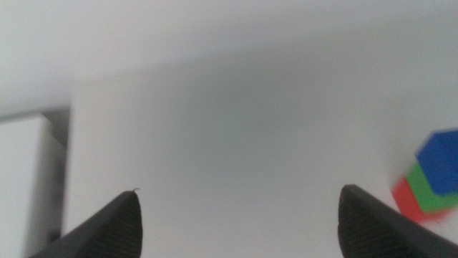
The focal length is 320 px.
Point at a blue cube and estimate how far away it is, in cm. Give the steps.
Pixel: (436, 155)
Edges: (436, 131), (436, 193)
Size in pixels = 193 - 131 = 62 px
True size ≈ 7.1 cm
Distance = focal length * true size / size in pixels = 320 * 7.1 / 62 = 36.6 cm
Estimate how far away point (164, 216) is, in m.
0.477
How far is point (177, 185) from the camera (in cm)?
50.1
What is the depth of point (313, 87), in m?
0.575
